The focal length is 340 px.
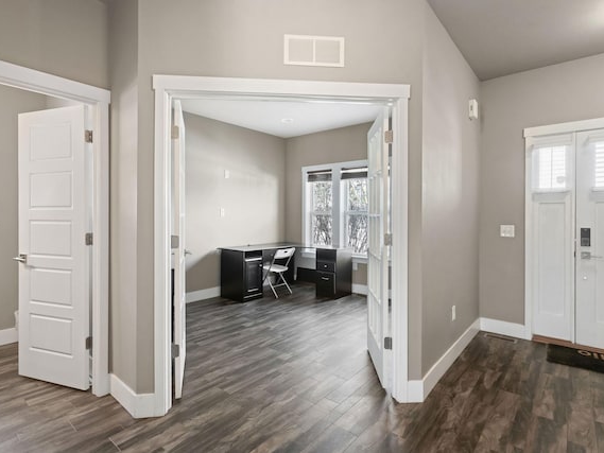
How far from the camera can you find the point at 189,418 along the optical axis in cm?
214

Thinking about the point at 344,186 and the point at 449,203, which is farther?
the point at 344,186

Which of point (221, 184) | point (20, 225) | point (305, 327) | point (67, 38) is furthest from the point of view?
point (221, 184)

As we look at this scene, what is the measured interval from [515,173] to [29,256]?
4.56 m

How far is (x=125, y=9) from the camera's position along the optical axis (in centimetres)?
221

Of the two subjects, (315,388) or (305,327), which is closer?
(315,388)

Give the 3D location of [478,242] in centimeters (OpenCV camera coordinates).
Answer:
(197, 18, 378)

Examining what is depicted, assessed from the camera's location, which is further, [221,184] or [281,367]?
[221,184]

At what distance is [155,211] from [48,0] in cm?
150

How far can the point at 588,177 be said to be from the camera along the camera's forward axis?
323cm

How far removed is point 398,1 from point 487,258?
9.23 ft

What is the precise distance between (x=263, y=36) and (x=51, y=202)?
1957 millimetres

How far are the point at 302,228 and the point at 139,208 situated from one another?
439 cm

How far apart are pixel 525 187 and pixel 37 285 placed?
14.9 feet

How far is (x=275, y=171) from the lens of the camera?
6400 mm

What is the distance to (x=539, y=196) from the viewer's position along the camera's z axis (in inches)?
138

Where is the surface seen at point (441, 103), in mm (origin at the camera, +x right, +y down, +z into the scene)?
(1106, -980, 2691)

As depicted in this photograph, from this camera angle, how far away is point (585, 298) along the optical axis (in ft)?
10.8

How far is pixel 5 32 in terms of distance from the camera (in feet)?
6.38

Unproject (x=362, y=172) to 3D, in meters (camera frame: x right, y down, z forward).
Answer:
(1.01, -0.90, 5.62)

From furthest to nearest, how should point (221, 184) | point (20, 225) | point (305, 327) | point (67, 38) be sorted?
point (221, 184) → point (305, 327) → point (20, 225) → point (67, 38)

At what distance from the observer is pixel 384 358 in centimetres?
245

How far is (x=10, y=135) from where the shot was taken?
3.35 m
